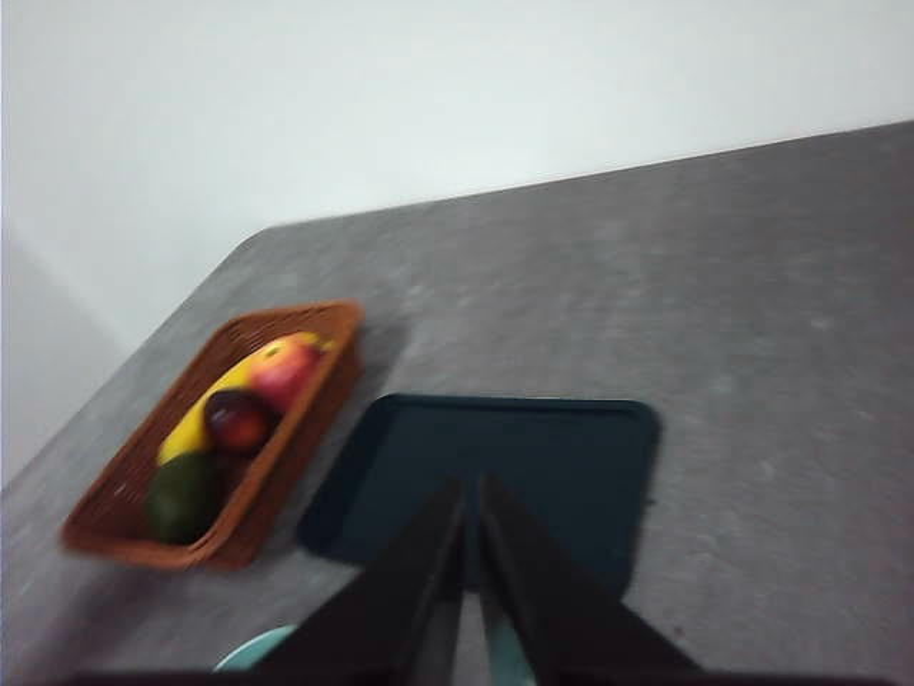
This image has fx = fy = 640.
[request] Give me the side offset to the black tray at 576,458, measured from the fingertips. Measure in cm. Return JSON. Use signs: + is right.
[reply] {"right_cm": 8}
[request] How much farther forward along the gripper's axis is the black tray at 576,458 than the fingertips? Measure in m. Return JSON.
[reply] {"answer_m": 0.30}
